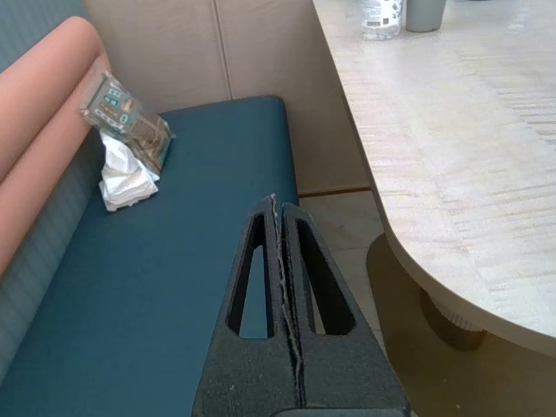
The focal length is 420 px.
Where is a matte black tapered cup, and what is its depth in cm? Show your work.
Location: (421, 21)
Edge pixels: (406, 13), (442, 13)
Apparent span = 442 - 406 = 36 px
Actual span: about 6.2 cm
Distance = focal length * actual span / apparent span = 420 * 6.2 / 36 = 72.3 cm
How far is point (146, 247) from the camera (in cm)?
87.8
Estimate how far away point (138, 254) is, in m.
0.87
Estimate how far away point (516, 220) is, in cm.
36.4
